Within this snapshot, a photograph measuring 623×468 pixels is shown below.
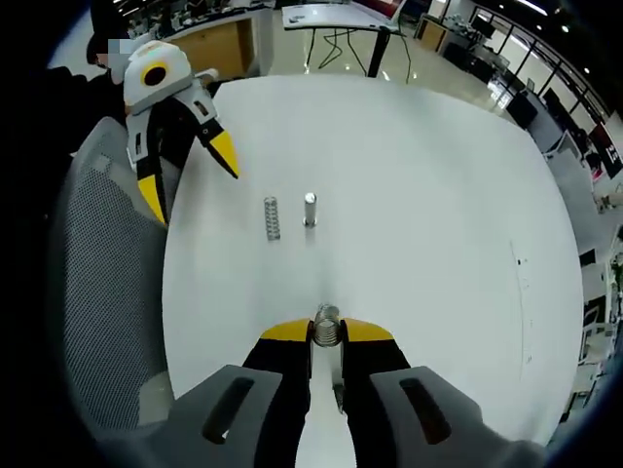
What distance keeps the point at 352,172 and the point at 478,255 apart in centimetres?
23.7

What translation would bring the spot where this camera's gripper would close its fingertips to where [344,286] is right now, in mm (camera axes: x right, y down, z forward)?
(24, 0, 101)

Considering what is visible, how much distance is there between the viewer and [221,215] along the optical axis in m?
0.250

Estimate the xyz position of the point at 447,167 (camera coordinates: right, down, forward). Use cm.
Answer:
(23.1, -11.6, 30.9)

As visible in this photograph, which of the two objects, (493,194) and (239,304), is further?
(493,194)

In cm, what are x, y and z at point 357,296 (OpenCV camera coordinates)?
(4.3, 7.4, 22.3)

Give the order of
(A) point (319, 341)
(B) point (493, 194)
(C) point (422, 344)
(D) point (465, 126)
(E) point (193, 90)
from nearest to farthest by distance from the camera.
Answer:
(A) point (319, 341), (E) point (193, 90), (C) point (422, 344), (B) point (493, 194), (D) point (465, 126)

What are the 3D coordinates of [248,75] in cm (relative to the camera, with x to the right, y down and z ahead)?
(-74.3, -163.4, 162.3)

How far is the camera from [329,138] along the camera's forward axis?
0.309m

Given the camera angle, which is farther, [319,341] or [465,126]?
[465,126]

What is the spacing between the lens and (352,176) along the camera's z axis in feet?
0.928

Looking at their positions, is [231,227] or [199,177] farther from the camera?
[199,177]

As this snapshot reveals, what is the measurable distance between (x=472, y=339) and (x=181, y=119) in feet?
1.534

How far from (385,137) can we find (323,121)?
112mm

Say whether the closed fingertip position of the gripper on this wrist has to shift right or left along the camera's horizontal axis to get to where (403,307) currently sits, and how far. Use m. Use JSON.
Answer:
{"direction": "right", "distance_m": 0.096}

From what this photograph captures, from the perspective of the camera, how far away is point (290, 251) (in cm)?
23.8

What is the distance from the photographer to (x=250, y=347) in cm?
19.4

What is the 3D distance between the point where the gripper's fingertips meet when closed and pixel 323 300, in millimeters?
95

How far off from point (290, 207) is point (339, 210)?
62mm

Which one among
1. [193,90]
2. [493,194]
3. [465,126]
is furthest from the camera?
[465,126]

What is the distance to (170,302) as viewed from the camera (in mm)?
202

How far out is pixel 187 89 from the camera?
150 mm

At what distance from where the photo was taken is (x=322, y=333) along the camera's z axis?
0.113m

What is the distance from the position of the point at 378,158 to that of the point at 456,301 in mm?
241

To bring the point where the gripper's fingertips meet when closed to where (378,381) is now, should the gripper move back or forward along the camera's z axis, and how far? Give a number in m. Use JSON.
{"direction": "back", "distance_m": 0.075}

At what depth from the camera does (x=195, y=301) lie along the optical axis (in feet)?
0.679

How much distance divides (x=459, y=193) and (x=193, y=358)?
463 mm
